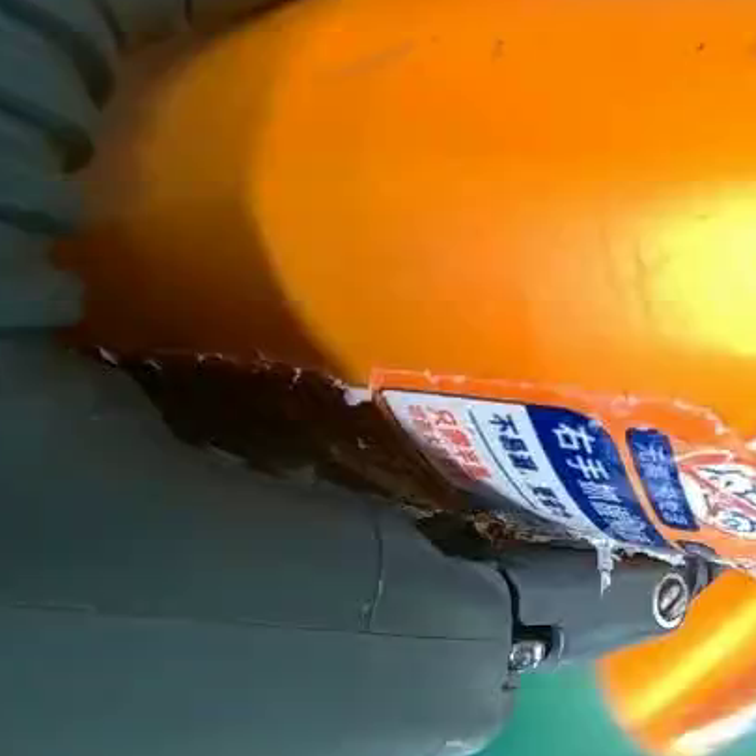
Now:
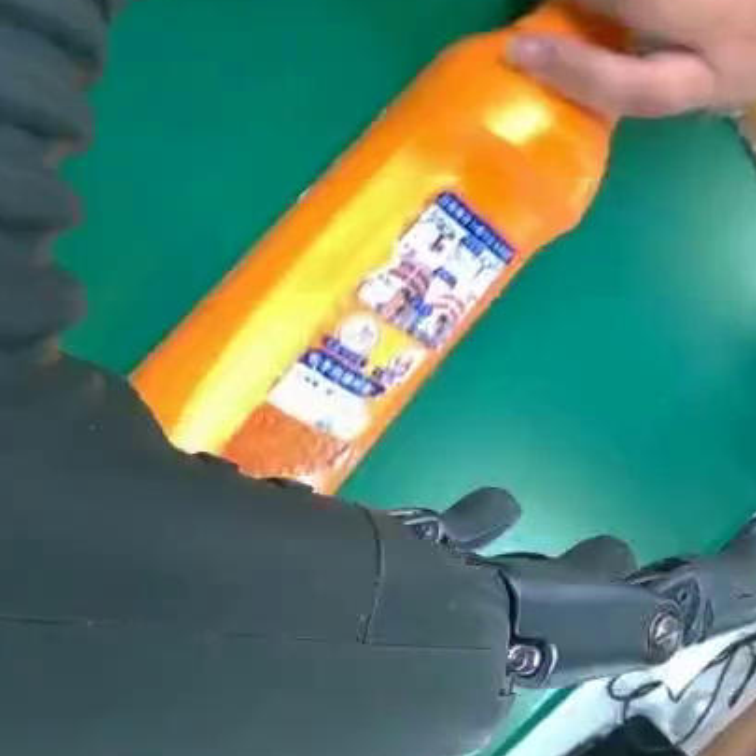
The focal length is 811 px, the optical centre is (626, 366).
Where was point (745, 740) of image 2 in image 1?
out of view
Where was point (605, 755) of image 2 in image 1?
out of view
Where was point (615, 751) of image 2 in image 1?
out of view
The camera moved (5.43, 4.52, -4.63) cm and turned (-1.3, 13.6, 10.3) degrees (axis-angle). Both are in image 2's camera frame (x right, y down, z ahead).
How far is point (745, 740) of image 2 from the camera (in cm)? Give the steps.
Match in image 1: out of view, so can't triangulate
Estimated depth ≈ 101.1 cm
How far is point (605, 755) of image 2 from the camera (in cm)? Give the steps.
Match in image 1: out of view, so can't triangulate
Estimated depth ≈ 91.9 cm
